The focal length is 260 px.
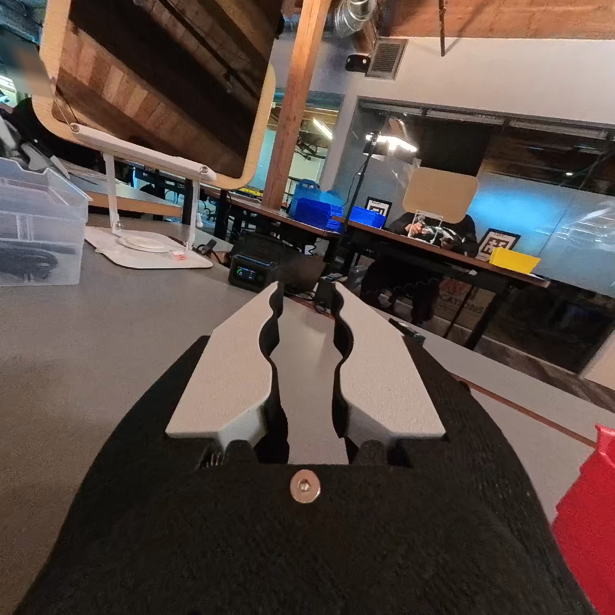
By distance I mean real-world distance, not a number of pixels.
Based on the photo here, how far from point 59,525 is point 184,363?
0.113m

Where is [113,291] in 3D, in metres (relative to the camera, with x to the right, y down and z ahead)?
(-0.240, -0.020, 0.319)

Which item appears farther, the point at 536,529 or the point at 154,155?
the point at 154,155

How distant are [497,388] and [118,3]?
817 millimetres

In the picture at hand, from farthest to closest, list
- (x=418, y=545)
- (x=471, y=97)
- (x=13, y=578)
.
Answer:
(x=471, y=97)
(x=13, y=578)
(x=418, y=545)

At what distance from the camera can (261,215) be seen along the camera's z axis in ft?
6.764

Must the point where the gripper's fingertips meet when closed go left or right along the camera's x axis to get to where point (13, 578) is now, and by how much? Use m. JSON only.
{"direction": "left", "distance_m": 0.113}

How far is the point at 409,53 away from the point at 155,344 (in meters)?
4.464

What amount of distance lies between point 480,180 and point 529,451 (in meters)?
3.812

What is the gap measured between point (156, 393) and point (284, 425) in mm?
150

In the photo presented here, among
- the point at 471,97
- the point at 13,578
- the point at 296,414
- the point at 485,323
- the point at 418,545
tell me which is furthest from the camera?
the point at 471,97

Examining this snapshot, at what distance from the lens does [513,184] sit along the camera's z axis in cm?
299.0

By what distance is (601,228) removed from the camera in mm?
2714

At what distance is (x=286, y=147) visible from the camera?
272.7 centimetres

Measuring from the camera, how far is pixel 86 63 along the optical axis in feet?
1.294

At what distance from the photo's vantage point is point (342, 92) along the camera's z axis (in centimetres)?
356.7

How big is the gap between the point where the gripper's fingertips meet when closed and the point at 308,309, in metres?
0.298

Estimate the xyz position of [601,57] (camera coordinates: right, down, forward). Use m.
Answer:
(2.776, -2.359, 2.437)

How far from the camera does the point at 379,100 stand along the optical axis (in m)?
3.400

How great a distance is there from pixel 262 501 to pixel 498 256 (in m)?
1.903

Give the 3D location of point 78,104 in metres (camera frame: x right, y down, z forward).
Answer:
(-0.353, -0.313, 0.397)

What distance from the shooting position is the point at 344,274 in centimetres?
212.8

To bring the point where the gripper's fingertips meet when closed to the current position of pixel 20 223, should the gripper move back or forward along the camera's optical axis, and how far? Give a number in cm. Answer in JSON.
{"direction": "forward", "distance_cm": 9.1}

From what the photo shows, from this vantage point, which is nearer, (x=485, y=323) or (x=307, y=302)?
(x=307, y=302)

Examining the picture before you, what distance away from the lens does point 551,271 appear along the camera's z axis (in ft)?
9.690

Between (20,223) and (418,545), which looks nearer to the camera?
(418,545)

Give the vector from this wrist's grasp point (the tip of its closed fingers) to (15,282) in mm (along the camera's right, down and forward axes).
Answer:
(-302, -13, 114)
